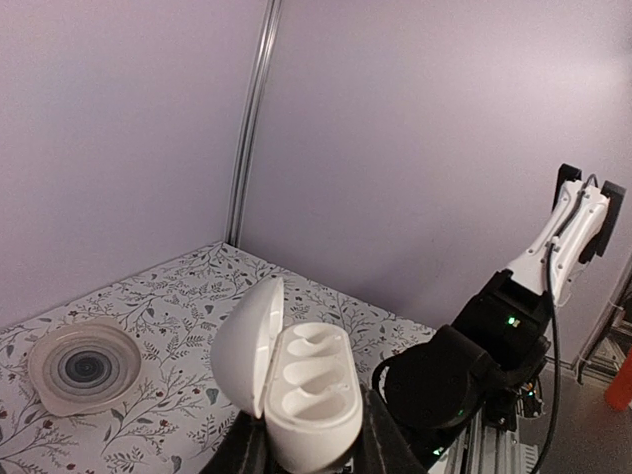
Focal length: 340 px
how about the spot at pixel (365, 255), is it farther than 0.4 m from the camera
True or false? true
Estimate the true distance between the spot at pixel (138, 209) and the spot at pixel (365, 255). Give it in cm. 53.5 cm
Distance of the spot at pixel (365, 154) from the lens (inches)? 30.4 in
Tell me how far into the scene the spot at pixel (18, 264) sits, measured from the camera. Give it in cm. 41.6 cm
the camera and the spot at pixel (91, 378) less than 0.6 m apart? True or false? true
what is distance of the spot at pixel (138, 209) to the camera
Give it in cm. 64.3 cm
